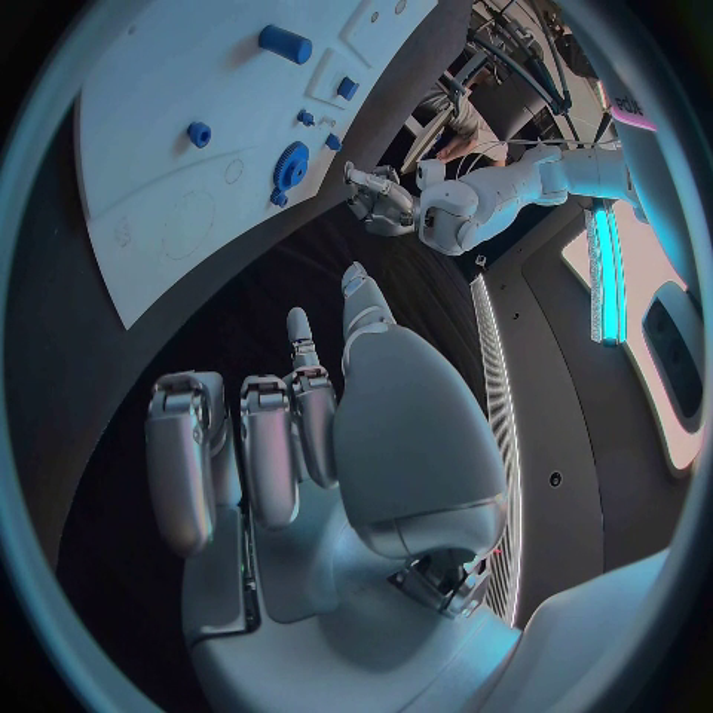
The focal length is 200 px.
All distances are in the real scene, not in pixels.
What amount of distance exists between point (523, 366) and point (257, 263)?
77.06 inches

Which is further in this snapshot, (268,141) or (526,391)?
(526,391)

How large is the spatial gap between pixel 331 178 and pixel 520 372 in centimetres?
182.2

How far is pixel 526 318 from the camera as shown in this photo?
1529mm

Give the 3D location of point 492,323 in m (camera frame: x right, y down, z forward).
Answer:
(1.635, -0.311, 1.962)

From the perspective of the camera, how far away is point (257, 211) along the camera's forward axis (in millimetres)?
239

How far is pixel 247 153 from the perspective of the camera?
0.147 m

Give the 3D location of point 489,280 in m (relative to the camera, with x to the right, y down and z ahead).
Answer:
(1.997, -0.885, 2.400)

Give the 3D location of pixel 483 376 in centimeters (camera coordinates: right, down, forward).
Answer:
(133.0, 15.9, 174.7)

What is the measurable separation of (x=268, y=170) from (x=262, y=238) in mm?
145

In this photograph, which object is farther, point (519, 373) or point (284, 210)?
point (519, 373)

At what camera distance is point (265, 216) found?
264mm

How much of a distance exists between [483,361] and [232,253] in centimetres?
219.9

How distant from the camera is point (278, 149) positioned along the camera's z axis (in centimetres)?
18.2

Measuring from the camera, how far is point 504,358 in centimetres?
157.5

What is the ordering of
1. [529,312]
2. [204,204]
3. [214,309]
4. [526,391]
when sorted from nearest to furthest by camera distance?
[204,204] < [214,309] < [526,391] < [529,312]

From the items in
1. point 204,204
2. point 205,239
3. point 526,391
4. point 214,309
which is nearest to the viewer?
point 204,204

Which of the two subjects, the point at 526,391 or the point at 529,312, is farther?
the point at 529,312

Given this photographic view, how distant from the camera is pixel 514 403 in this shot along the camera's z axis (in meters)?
1.268

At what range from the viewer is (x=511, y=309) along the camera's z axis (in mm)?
1769

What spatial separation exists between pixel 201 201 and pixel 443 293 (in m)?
2.024

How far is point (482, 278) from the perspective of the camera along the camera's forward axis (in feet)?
8.438

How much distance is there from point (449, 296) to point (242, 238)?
2.056m
